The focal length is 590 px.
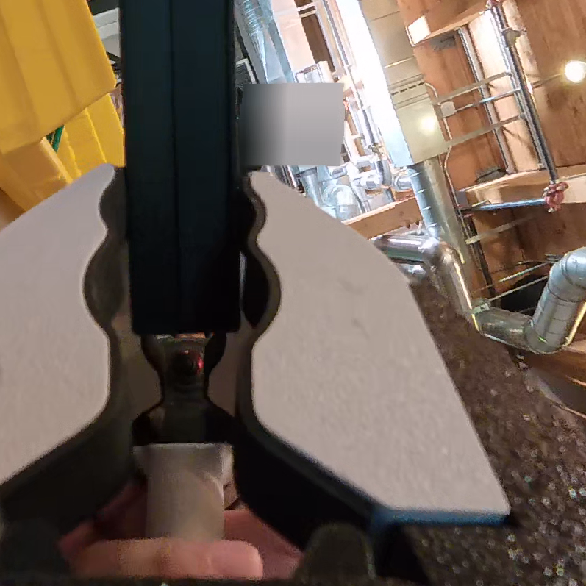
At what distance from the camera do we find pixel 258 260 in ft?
0.32

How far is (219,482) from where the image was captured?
21.9 cm

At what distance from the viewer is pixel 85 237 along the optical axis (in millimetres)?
96

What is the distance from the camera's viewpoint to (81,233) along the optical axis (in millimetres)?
97

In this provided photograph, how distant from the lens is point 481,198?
4305 mm

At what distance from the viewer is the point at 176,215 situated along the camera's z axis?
11.9cm

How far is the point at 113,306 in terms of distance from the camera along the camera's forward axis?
10.4 centimetres
